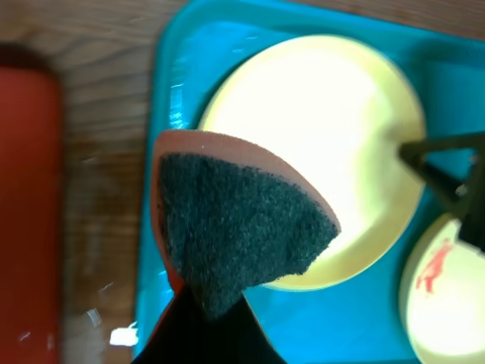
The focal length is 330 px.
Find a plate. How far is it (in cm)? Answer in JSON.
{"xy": [316, 100], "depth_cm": 24.7}
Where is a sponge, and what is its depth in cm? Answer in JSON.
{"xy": [247, 231], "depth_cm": 7.9}
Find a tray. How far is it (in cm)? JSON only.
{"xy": [332, 325], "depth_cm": 28.8}
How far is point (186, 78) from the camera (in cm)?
22.5
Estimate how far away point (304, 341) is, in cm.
28.5
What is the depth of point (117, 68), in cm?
22.0
